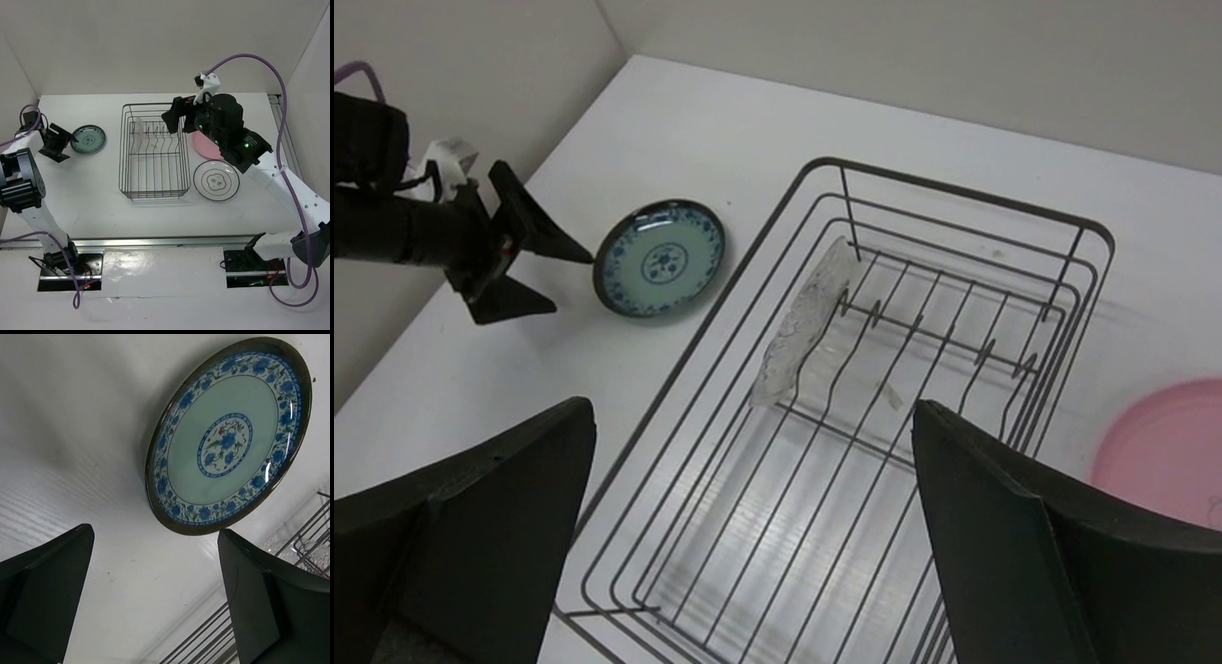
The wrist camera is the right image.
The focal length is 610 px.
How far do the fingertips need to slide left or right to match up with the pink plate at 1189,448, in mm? 305 millimetres right
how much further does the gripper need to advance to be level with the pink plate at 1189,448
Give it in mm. Approximately 139 millimetres
